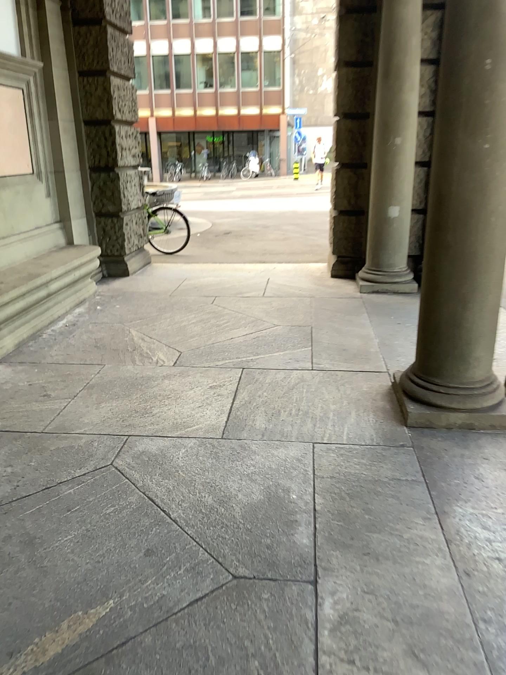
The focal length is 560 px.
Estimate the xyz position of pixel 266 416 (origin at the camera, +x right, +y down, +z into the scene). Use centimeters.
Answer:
(8, 50, 322)

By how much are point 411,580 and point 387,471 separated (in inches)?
27.4

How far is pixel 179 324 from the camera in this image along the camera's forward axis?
4.86m

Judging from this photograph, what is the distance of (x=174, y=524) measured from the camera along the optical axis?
230 centimetres

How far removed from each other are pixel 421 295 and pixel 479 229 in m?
0.50

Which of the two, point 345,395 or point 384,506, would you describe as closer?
point 384,506

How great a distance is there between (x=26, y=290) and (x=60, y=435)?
6.10 feet

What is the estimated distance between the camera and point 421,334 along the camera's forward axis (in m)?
3.16

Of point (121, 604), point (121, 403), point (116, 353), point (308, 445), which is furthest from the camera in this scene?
point (116, 353)

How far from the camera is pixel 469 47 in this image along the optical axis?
104 inches

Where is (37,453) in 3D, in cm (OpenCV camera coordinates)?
(-109, 63, 285)

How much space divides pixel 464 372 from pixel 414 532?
3.60 ft

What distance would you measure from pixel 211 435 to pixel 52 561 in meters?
1.10

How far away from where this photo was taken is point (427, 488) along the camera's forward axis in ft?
8.28

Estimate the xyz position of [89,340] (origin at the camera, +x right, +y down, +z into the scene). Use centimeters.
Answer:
(-131, 8, 452)

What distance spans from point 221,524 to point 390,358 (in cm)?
214

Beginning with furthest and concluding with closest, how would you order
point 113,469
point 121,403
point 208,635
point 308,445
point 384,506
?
1. point 121,403
2. point 308,445
3. point 113,469
4. point 384,506
5. point 208,635

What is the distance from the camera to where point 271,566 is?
206cm

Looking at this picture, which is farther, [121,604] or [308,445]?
[308,445]

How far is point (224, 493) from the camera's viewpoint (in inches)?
98.8

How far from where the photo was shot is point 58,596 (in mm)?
1936

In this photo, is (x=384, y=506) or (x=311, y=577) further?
(x=384, y=506)

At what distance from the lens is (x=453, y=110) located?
2.73m
